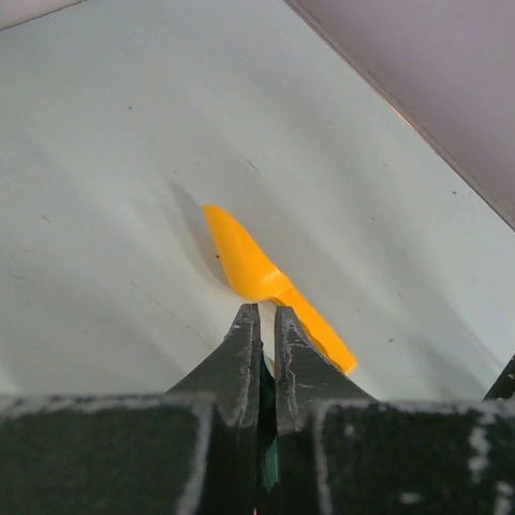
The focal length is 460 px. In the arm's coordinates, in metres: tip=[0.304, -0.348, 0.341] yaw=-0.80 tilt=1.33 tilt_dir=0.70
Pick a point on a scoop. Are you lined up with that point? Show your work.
Scoop: at (259, 283)
Spot straight below the gripper: (183, 423)
Gap right in the picture ≈ 0.060 m
Gap up in the picture ≈ 0.130 m
Picture right, in the arm's axes = (cos(yaw), sin(yaw)) = (cos(-0.80), sin(-0.80)) = (0.697, -0.717)
Picture up, in the arm's axes = (-sin(yaw), cos(yaw)) = (0.717, 0.697)
Move = gap right · picture right + gap up · picture up = 0.060 · (0.697, -0.717) + 0.130 · (0.717, 0.697) = (0.135, 0.048) m
New position = tip + move = (0.304, -0.348) + (0.135, 0.048) = (0.439, -0.300) m
Length of the move = √(0.135² + 0.048²) = 0.143 m
Lined up (within 0.02 m)? 0.143 ≥ 0.02, so no
